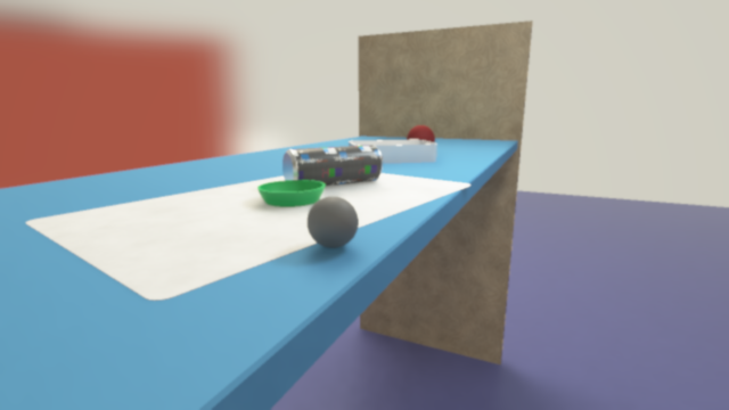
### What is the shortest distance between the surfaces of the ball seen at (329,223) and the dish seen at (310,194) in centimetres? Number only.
11.0

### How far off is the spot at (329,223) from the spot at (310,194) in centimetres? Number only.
15.3

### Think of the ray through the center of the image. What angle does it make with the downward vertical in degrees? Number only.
76

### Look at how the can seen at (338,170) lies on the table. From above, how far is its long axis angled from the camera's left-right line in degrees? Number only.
29

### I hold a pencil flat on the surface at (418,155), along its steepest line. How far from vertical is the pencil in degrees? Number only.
0

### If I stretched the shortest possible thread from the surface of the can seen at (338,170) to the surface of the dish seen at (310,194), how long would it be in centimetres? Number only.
0.8

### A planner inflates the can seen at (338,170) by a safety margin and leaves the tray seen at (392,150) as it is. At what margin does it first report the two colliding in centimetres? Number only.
16.1

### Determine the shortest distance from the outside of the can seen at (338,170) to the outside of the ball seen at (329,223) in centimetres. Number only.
19.2

